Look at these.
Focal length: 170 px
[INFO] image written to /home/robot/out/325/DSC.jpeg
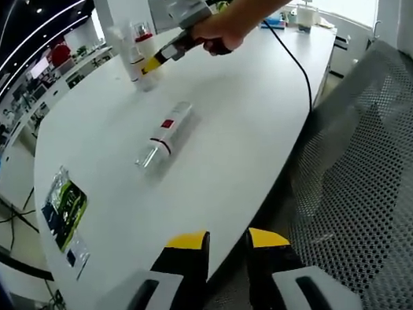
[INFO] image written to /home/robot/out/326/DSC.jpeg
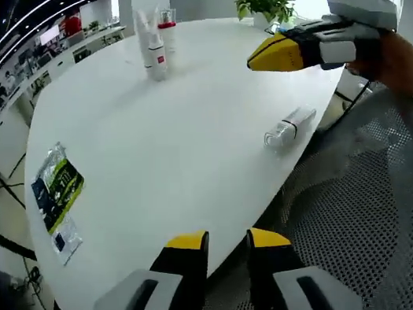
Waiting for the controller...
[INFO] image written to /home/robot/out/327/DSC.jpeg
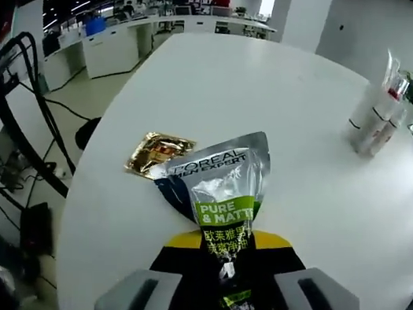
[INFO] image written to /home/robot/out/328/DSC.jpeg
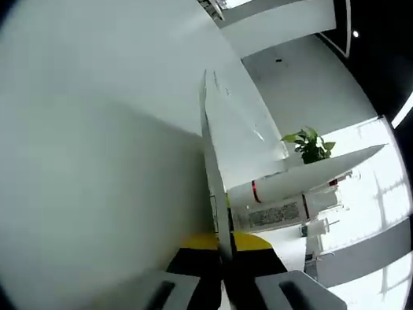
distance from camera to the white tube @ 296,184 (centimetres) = 14
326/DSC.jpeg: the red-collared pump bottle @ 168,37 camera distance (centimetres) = 30
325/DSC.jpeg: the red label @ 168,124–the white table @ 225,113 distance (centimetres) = 9
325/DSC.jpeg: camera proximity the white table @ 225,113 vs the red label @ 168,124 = red label
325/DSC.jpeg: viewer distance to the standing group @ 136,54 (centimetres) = 29
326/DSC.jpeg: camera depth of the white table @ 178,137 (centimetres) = 24
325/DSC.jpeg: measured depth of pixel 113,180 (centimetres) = 22
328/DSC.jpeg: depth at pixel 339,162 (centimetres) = 12
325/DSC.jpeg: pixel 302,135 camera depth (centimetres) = 21
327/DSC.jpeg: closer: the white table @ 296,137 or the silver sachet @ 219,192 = silver sachet
